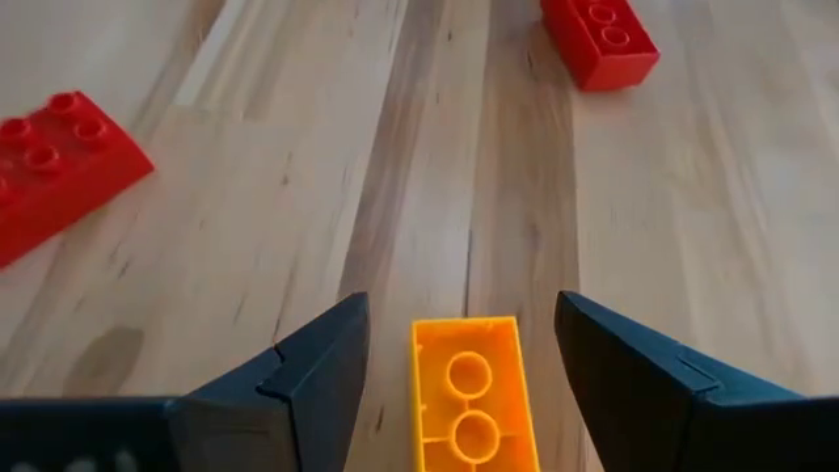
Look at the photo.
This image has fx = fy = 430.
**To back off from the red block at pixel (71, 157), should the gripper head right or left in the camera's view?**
right

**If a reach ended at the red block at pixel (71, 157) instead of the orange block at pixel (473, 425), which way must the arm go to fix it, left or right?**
right

